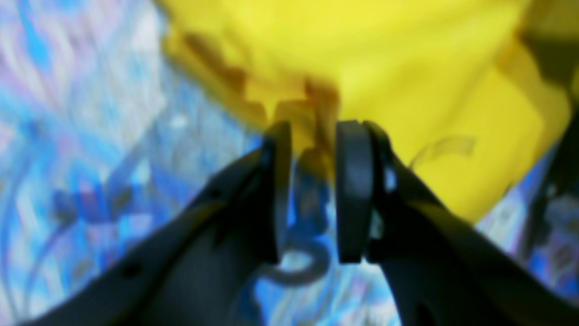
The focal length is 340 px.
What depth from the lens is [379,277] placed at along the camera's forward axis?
19.8cm

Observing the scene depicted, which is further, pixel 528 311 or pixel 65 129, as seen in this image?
pixel 65 129

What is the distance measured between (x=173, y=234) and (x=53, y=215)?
0.143m

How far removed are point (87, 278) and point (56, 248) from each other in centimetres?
2.2

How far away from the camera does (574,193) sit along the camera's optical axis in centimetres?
21.7

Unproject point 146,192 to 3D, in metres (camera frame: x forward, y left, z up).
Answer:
(0.185, 0.074, -0.016)

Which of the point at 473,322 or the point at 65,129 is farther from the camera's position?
the point at 65,129

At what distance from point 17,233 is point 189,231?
0.157 meters

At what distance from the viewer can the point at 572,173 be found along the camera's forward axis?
0.215m

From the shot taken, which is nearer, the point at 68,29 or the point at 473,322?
the point at 473,322

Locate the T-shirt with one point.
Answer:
[386,31]

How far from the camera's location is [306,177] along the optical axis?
183mm

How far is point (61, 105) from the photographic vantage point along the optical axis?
0.180m

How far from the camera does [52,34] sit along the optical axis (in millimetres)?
178

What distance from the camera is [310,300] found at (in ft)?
0.641

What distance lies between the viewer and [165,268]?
2.54 inches

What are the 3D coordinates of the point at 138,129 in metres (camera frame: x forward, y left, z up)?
(0.183, 0.078, 0.017)

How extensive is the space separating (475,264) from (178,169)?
0.519 feet
